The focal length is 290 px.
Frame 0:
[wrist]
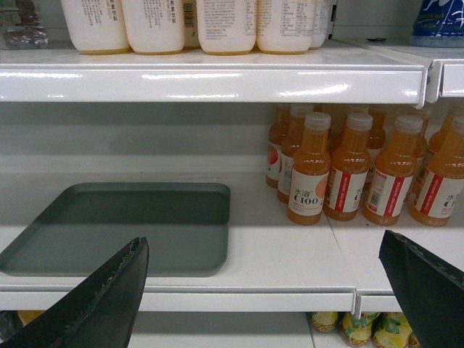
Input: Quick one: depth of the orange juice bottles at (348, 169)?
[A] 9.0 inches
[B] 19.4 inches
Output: B
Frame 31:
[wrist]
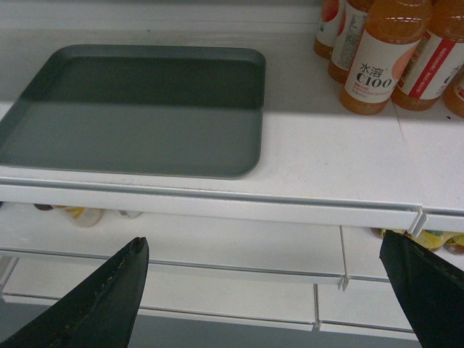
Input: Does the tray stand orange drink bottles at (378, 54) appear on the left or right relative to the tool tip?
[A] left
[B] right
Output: B
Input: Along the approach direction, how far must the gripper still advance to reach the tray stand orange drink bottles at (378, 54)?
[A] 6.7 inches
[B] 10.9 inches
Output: B
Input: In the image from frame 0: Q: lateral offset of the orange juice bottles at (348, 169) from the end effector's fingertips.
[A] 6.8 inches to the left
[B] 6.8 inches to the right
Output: B
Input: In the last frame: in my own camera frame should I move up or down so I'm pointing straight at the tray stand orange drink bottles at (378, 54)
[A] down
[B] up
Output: B
